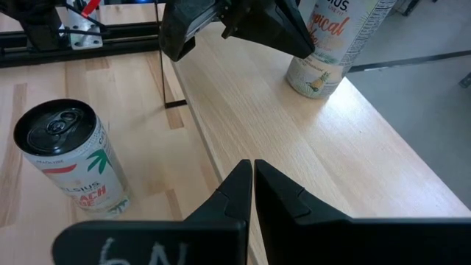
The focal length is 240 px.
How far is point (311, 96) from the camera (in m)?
0.256
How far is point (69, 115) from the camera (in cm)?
19.1
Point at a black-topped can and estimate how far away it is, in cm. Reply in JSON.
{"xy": [61, 138], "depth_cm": 17.8}
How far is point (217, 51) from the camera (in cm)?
28.5
